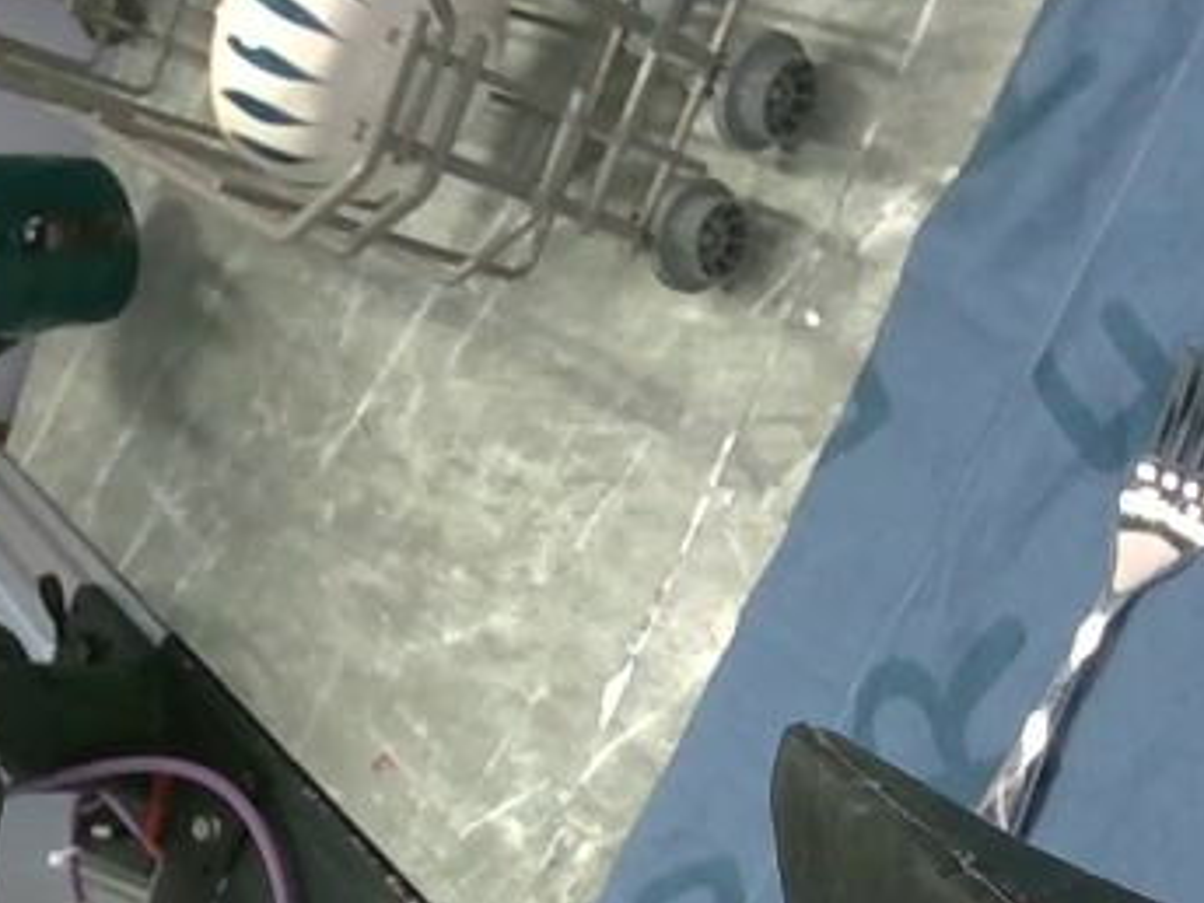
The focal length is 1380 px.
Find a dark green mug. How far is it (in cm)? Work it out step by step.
Position in the image: (29, 239)
Edge pixels: (24, 155), (24, 334)
Size in the image = 334 - 155 = 179 px
Physical size: about 8.4 cm
Distance = focal length * physical size / size in the image = 1380 * 8.4 / 179 = 64.8 cm
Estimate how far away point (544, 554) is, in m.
0.502
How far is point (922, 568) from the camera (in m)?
0.386
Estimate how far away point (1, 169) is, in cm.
64.6
